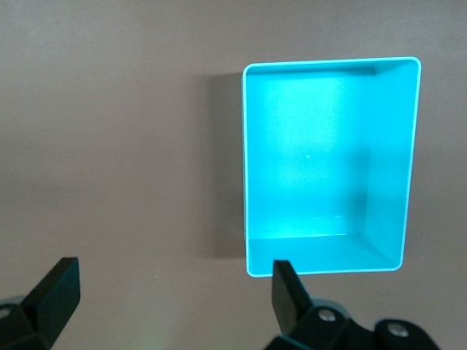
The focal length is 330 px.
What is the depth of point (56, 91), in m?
0.548
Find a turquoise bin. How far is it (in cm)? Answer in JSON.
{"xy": [328, 124], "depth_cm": 55.7}
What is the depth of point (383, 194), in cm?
53.1
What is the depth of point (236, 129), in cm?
56.0
